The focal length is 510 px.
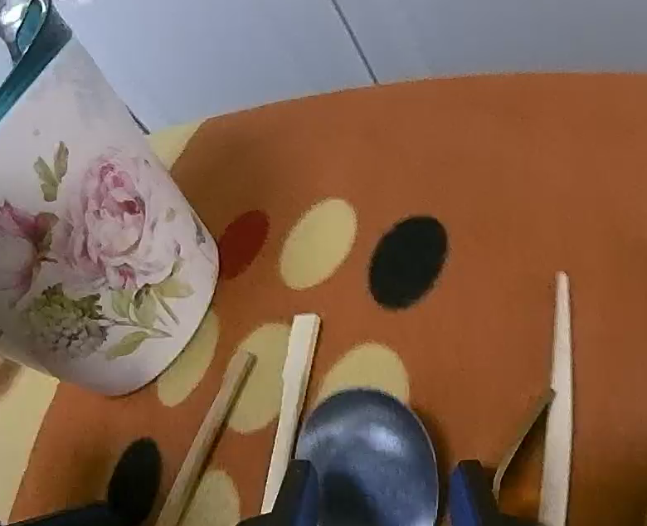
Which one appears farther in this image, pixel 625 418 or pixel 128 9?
pixel 128 9

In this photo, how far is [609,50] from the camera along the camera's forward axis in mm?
414

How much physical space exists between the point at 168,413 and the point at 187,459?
0.079 ft

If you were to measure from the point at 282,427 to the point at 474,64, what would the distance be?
0.480 metres

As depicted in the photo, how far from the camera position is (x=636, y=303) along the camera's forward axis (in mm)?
122

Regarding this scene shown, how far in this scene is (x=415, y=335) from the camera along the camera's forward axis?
5.91 inches

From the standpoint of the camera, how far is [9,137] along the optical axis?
0.121 metres

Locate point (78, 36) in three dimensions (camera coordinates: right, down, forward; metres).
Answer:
(-0.384, -0.366, 0.680)

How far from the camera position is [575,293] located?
133 millimetres

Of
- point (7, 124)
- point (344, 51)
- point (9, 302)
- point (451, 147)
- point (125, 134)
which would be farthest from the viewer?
point (344, 51)

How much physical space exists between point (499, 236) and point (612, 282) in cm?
4.0

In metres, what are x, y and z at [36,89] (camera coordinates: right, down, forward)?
(-0.083, -0.053, 0.126)

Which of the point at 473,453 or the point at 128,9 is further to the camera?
the point at 128,9

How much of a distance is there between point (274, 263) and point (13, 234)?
0.329 feet

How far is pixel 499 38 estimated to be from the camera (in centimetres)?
46.7

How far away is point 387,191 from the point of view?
194 millimetres

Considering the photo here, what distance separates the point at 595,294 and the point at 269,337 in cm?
10.8

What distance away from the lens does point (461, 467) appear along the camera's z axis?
0.103 metres

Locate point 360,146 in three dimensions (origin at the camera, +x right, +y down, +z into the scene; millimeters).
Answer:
(15, -51, 220)

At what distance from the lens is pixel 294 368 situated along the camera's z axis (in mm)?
161

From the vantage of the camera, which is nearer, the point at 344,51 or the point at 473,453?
the point at 473,453

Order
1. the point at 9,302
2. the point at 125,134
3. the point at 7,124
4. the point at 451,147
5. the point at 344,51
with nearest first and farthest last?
the point at 7,124, the point at 9,302, the point at 125,134, the point at 451,147, the point at 344,51

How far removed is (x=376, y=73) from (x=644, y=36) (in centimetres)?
30.6
